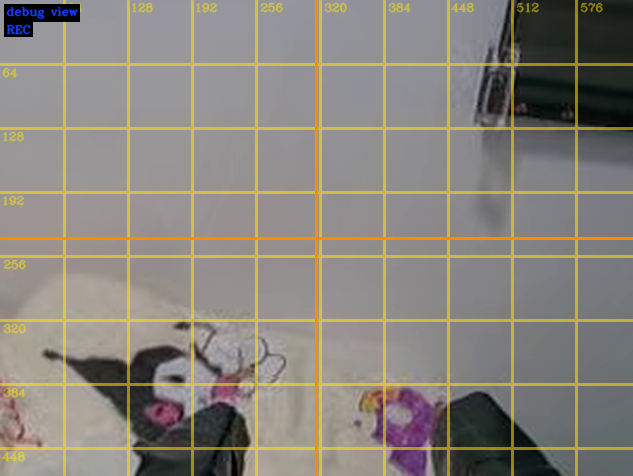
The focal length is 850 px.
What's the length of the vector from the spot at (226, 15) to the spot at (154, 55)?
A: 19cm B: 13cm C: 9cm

C: 9cm

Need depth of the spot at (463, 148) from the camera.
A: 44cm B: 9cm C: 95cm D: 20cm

C: 95cm

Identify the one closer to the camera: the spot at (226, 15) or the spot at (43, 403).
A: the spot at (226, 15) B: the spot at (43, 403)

B: the spot at (43, 403)

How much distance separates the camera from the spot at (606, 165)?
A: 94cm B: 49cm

A: 94cm

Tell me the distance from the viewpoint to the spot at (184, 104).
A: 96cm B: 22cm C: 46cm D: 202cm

A: 96cm

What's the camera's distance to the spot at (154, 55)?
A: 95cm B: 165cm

A: 95cm

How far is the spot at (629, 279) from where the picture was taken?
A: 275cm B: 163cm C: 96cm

C: 96cm

